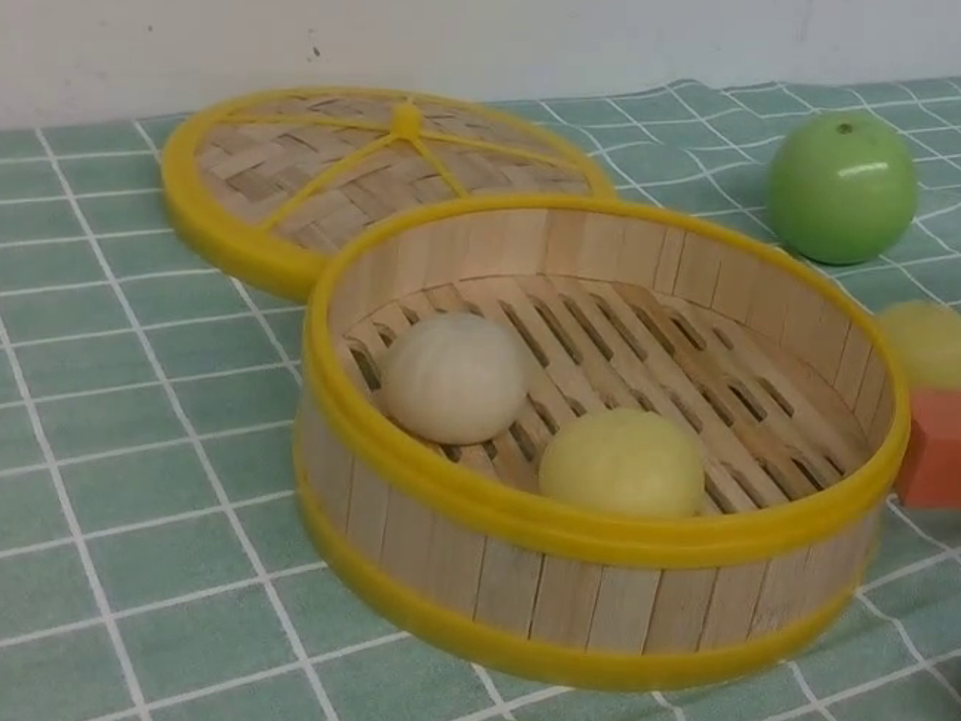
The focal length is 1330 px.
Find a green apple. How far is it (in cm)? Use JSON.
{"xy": [840, 185], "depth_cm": 66.1}
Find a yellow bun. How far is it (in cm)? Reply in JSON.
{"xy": [622, 464], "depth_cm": 42.1}
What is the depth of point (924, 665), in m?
0.451
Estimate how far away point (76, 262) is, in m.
0.573
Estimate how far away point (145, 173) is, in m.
0.657
